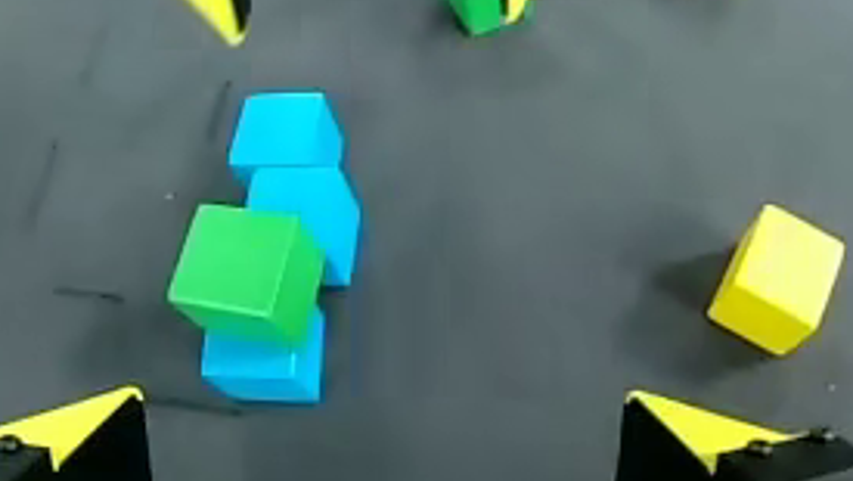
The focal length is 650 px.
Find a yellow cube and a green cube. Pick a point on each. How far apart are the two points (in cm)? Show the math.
Yellow cube: pixel (780, 274), depth ≈ 16.1 cm
Green cube: pixel (249, 265), depth ≈ 16.5 cm
Offset across the image ≈ 14.9 cm
Depth offset = 16.5 − 16.1 = 0.4 cm
Distance = √(offset across the image² + depth offset²) = √(14.9² + 0.4²) = 14.9 cm
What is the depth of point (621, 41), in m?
0.252
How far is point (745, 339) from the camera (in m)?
0.182
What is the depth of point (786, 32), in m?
0.240
